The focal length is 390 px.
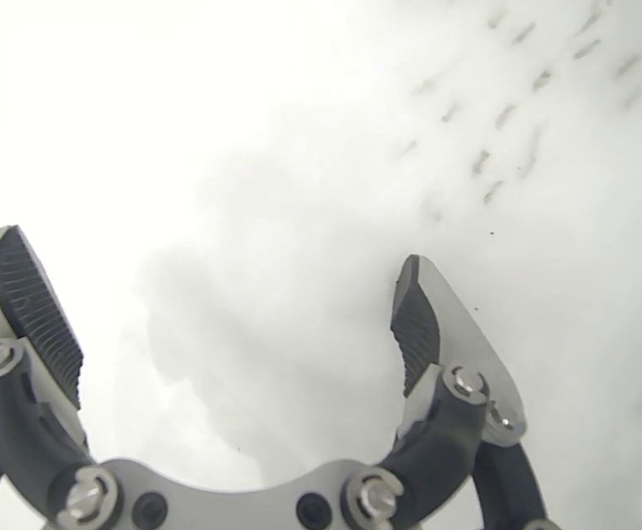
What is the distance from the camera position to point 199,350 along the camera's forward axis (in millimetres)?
153

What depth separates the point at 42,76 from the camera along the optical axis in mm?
173

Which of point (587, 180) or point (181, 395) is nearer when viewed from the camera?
point (587, 180)

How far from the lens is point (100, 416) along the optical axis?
16.3cm

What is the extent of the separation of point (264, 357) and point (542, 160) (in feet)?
0.369

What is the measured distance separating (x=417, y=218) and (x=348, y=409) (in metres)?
0.070

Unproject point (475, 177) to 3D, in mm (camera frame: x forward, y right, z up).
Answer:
(133, 49, 28)

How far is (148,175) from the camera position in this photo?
0.158 meters

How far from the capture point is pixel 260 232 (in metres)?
0.148

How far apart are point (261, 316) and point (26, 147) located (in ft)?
0.518

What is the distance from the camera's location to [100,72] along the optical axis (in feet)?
0.542

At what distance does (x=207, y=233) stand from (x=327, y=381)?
0.072 meters

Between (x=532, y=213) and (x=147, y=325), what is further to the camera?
(x=147, y=325)

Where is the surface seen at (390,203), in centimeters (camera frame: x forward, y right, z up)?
(13.9, 2.3, 2.1)

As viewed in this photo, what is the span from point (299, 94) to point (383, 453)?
5.18 inches

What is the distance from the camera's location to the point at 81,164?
166 mm

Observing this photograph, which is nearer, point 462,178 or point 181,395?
point 462,178

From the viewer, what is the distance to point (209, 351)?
152 millimetres

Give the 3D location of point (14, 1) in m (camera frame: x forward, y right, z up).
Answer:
(0.180, -0.174, 0.154)

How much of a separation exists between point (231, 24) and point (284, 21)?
0.077 feet

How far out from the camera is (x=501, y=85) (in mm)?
132
